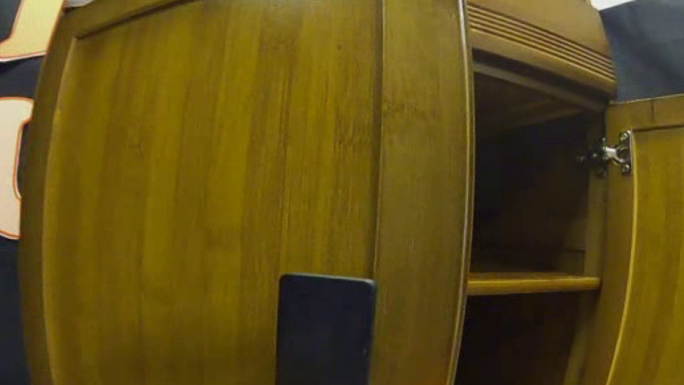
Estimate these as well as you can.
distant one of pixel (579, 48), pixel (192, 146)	pixel (579, 48)
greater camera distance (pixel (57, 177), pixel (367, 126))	pixel (57, 177)
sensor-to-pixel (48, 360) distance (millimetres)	202
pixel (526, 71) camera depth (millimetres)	378
